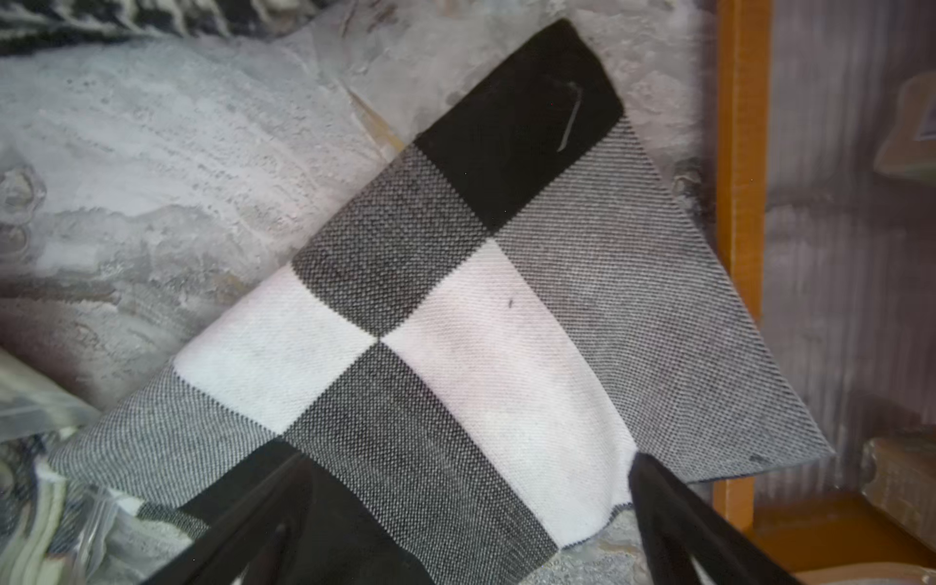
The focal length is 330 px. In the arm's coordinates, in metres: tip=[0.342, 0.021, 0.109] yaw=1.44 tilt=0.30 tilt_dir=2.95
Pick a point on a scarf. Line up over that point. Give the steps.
Scarf: pixel (455, 303)
Where the gripper would land: (467, 360)
Gap right in the image: about -0.007 m
Gap up in the image: about 0.029 m
Image right, in the arm's axes = (cos(yaw), sin(yaw)) = (cos(1.44), sin(1.44)) = (0.130, 0.991)
Image up, in the arm's axes = (-sin(yaw), cos(yaw)) = (-0.991, 0.130)
Move = gap right * image right + gap up * image up = -0.007 * (0.130, 0.991) + 0.029 * (-0.991, 0.130) = (-0.030, -0.003) m
Target = tip + move = (0.342, 0.021) + (-0.030, -0.003) = (0.312, 0.018) m
Distance to move = sqrt((-0.030)^2 + (-0.003)^2) = 0.030 m
Lined up before the move (within 0.02 m)? 0.030 >= 0.02, so no
